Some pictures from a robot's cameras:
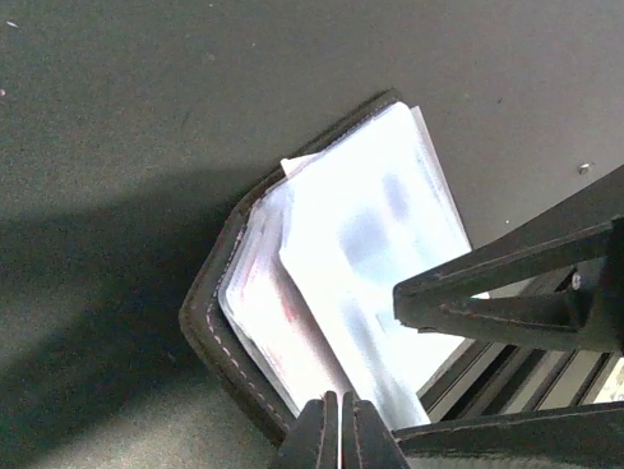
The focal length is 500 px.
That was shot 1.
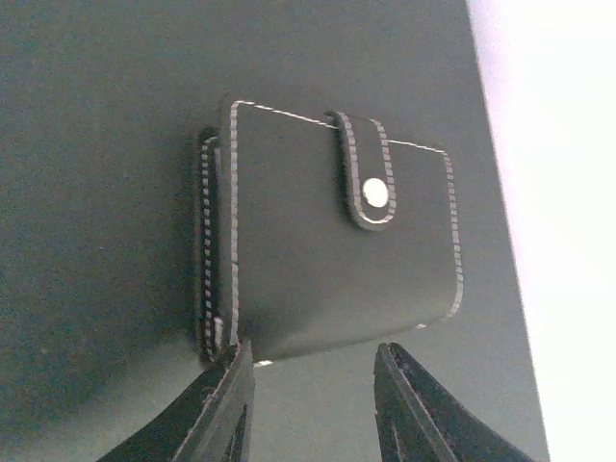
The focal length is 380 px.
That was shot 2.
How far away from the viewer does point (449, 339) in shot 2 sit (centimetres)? Depth: 20.1 cm.
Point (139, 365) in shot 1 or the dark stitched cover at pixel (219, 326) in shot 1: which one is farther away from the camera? point (139, 365) in shot 1
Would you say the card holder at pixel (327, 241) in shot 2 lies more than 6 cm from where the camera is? Yep
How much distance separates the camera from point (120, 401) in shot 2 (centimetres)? It's 10.5 cm away.
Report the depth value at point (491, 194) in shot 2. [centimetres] 24.4 cm from the camera.
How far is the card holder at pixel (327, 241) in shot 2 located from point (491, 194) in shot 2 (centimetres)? Around 16.9 cm, point to point.
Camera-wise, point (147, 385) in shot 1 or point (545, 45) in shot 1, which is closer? Point (147, 385) in shot 1, I think.
